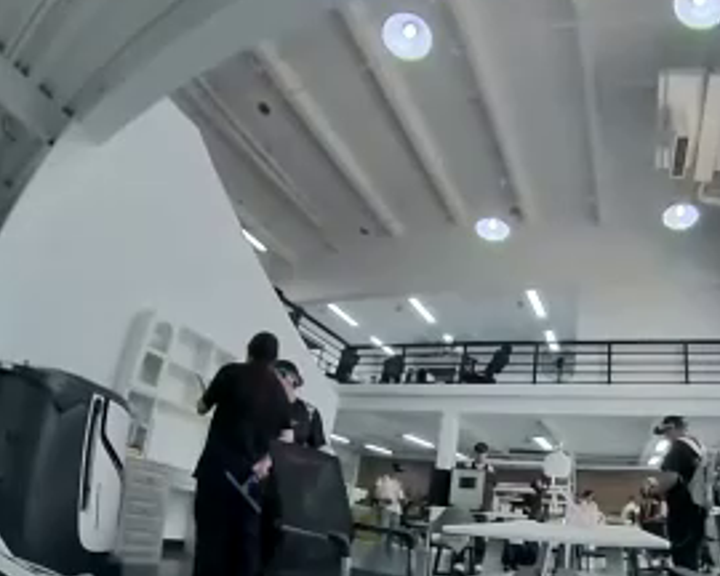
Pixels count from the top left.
- Let me know the depth of the point at 294,244.
(A) 868 centimetres (B) 488 centimetres
- (A)
- Which one's nearer, the point at 270,286 or the point at 326,465?
(A) the point at 270,286 (B) the point at 326,465
- (B)
- What's the camera depth reading for the point at 417,441?
(A) 1220 centimetres (B) 655 centimetres
- (B)
- Depth estimate for the point at 700,188, please.
(A) 215 centimetres (B) 403 centimetres
- (B)
- does the point at 625,412 exceed 900 centimetres in distance from the camera
(A) No (B) Yes
- (A)
